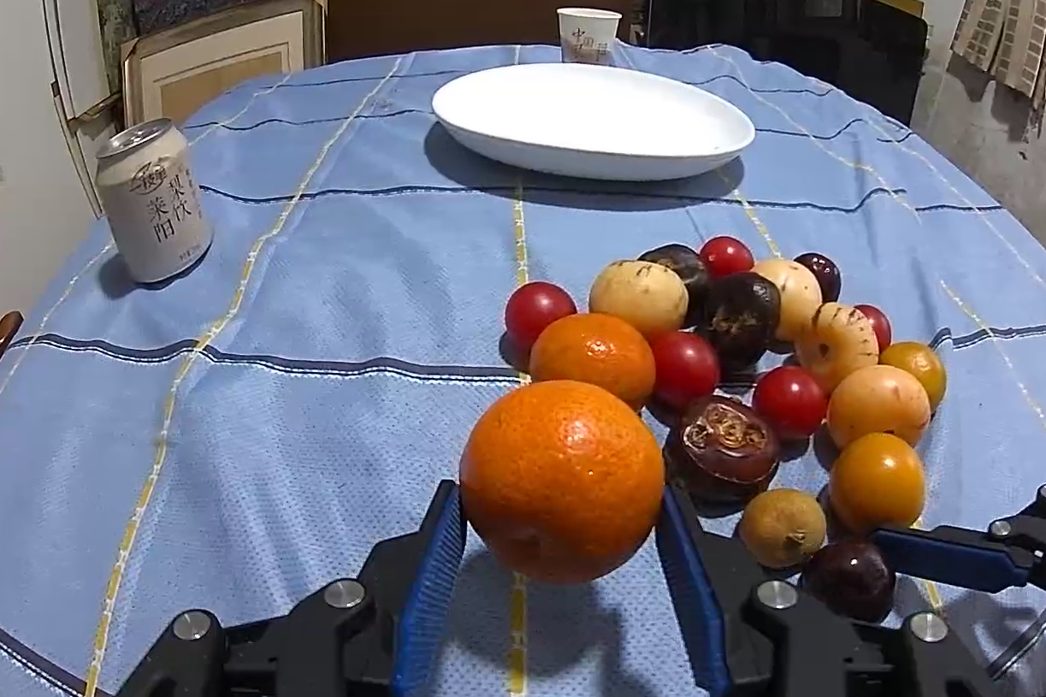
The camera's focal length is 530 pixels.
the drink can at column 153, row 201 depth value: 220 mm
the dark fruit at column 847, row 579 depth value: 132 mm
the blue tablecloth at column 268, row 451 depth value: 178 mm
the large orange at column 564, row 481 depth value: 98 mm
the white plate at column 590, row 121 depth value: 419 mm
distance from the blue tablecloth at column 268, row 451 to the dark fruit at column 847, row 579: 206 mm
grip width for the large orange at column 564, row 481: 42 mm
